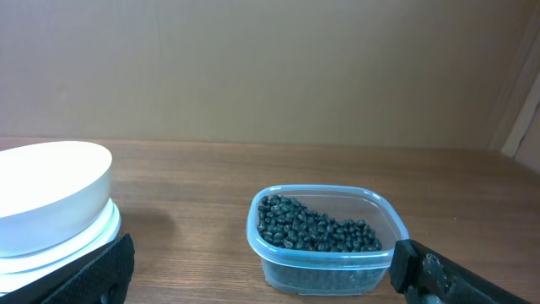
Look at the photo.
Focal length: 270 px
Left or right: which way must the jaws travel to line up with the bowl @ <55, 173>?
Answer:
left
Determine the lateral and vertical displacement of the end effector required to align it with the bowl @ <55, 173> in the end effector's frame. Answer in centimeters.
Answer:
left: 28.7 cm / down: 10.7 cm
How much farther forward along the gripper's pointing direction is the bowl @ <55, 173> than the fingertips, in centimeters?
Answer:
roughly 24.5 cm
